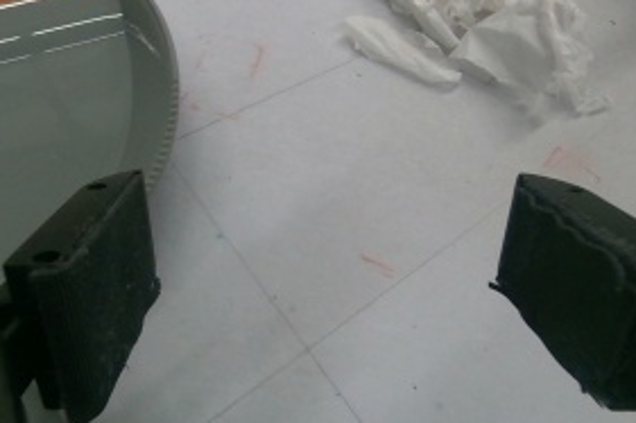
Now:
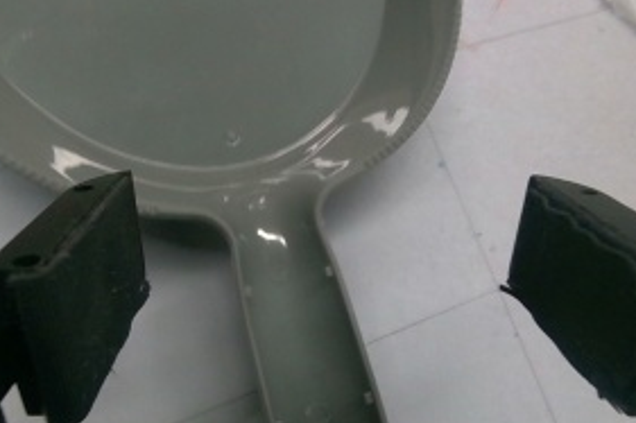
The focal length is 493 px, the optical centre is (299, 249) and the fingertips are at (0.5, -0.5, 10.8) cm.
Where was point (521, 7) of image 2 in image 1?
[276, 71]
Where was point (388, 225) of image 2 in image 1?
[169, 313]
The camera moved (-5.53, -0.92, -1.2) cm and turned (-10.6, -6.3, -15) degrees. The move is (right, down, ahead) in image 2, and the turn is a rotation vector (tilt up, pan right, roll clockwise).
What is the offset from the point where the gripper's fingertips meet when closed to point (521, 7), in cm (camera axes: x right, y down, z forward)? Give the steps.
In image 1: (276, 71)
Lens distortion: small
Without the rotation = (276, 71) rotated by (10.6, 6.3, 15) degrees = (394, -34)
Parallax in x = 394 − 521 = -127 px
Pixels from centre = 394 − 299 = 95 px
Depth = (focal length × move right − pixels from centre × move ahead) / parallax = (493 × (-5.53) − 95 × (-1.2)) / (-127) = (-2726.29 − (-114)) / (-127) = -2612.29 / (-127) = 20.6 cm
Right of the camera ≈ 9.4 cm
Down from the camera ≈ -10.2 cm
From the fingertips = (right, down, depth) − fingertips = (9.4, -10.2, 20.6) − (0.5, -0.5, 10.8) = (8.9, -9.7, 9.8) cm
Would the fingertips close on that exact spot? no
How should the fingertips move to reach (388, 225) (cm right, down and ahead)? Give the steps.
In image 1: (169, 313)
Lens distortion: small
Without the rotation = (169, 313) rotated by (10.6, 6.3, 15) degrees = (225, 194)
Parallax in x = 225 − 388 = -163 px
Pixels from centre = 225 − 299 = -74 px
Depth = (focal length × move right − pixels from centre × move ahead) / parallax = (493 × (-5.53) − (-74) × (-1.2)) / (-163) = (-2726.29 − 88.8) / (-163) = -2815.09 / (-163) = 17.3 cm
Right of the camera = (x − centre x) × depth / focal length = (388 − 299) × 17.3 / 493 = 3.1 cm
Down from the camera = (y − centre y) × depth / focal length = (225 − 249) × 17.3 / 493 = -0.8 cm
From the fingertips = (right, down, depth) − fingertips = (3.1, -0.8, 17.3) − (0.5, -0.5, 10.8) = (2.6, -0.3, 6.5) cm
Would the fingertips close on that exact spot? no
